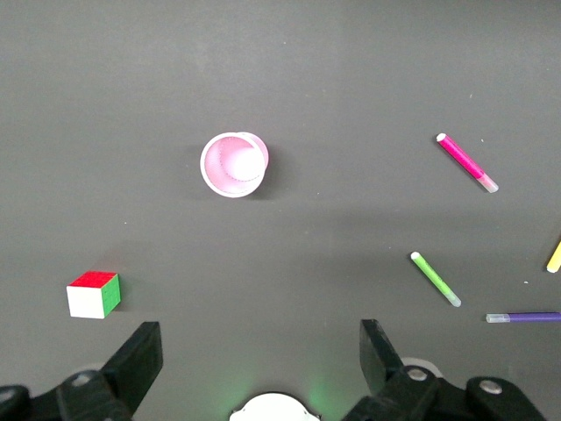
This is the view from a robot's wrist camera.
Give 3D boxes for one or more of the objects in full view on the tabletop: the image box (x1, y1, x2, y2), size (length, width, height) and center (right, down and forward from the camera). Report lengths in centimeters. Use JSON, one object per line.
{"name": "pink cup", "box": [201, 132, 268, 197], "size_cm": [9.1, 8.8, 8.6], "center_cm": [-6.4, -7.4, 51.8]}
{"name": "colored cube", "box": [67, 271, 120, 318], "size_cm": [6.8, 6.3, 5.7], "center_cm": [-32.8, 14.6, 60.4]}

